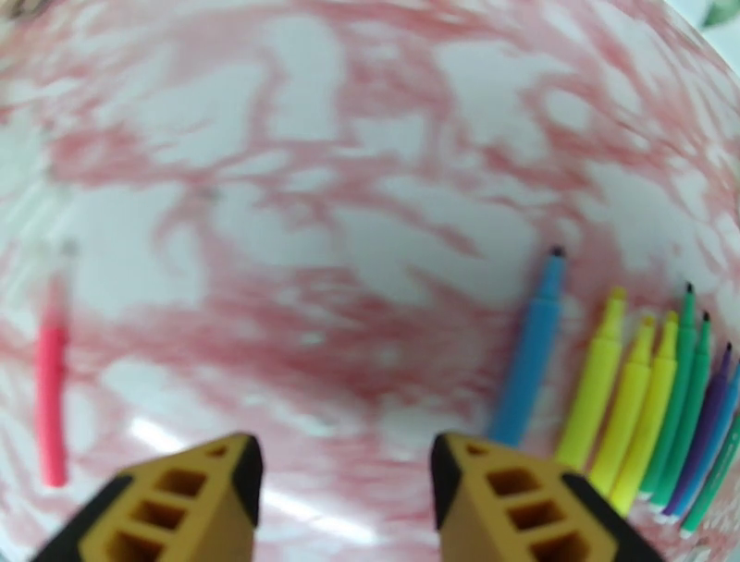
Q: In an image editor, if I drag the gripper horizontally until it overlaps the blue pen located at x=527, y=367, which direction, left or right, do I drag?
A: Right.
Q: Measuring each object's horizontal distance from the right edge of the image, which is farther, the blue pen located at x=527, y=367 or the pink pen located at x=52, y=330?
A: The pink pen.
